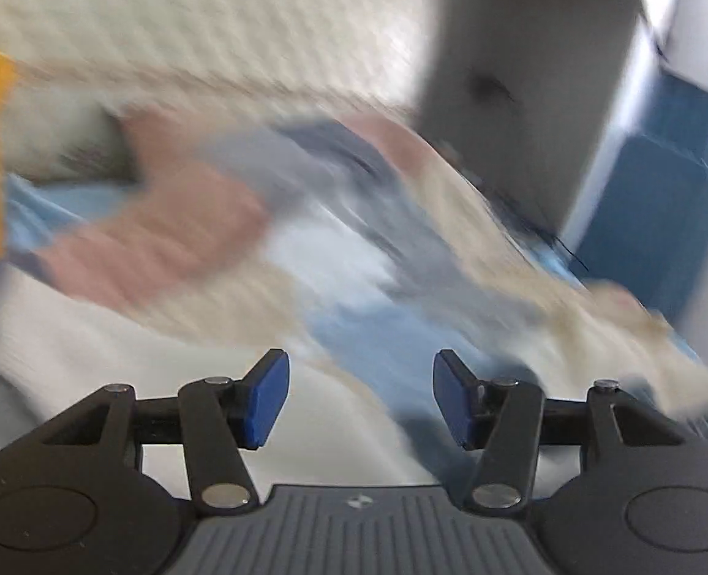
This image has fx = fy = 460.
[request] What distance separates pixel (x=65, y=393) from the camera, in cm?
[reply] Roughly 21.3 cm
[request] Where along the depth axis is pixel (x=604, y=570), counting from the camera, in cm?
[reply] Roughly 4.3 cm
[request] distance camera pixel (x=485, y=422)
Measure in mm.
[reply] Roughly 103 mm
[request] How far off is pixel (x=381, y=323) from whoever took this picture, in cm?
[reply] Roughly 46.4 cm
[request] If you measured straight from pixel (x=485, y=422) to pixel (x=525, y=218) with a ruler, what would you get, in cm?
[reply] Roughly 137.0 cm
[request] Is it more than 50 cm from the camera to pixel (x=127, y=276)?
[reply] No
